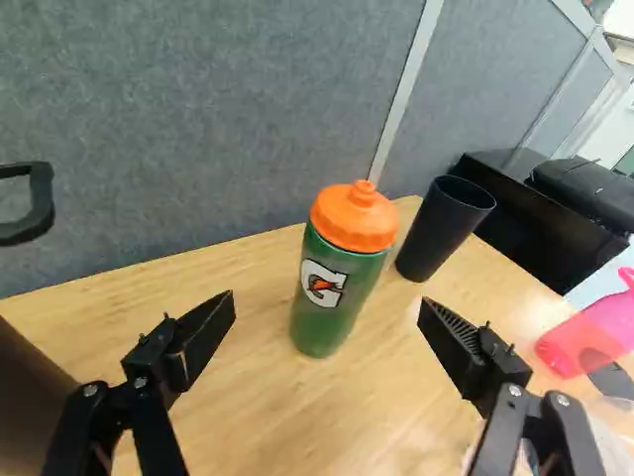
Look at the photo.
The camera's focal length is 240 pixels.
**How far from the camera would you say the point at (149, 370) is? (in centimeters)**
I'd estimate 10.2 cm.

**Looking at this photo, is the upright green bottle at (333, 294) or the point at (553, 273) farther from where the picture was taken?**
I think the point at (553, 273).

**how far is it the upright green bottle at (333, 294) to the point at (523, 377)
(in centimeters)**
Straight line: 12.9 cm.

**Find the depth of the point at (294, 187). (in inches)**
About 17.9 in.

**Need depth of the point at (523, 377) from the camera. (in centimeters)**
Close to 10.3 cm.

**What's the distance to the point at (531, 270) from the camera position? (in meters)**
Depth: 0.642 m.

